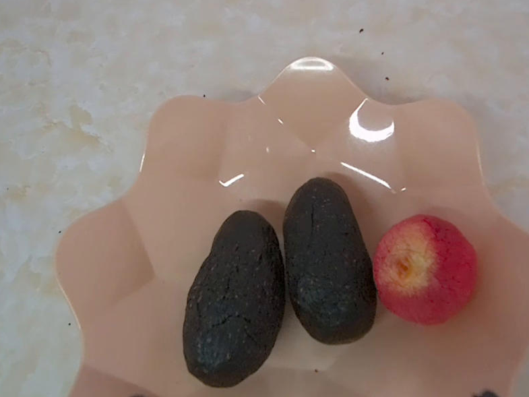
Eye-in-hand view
Would the small red-yellow fruit at (425, 256) have to shift to the right or to the left to be centred horizontally in the shot?
left
I need the dark avocado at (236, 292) at the small red-yellow fruit at (425, 256). Do I move it left or right in the picture?
right
Is the dark avocado too wide relative to a 10 cm gripper opening?
no
Does the small red-yellow fruit at (425, 256) come in wider than 8 cm?
no
